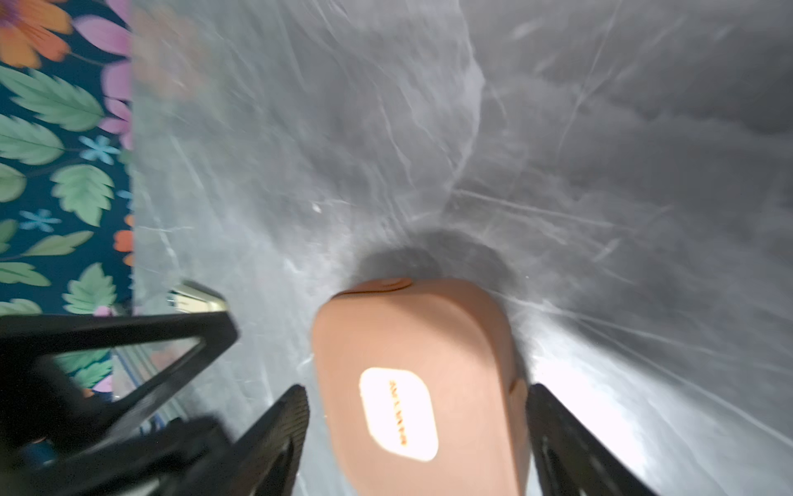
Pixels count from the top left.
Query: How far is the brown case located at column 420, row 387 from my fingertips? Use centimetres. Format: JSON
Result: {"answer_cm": 2.6}
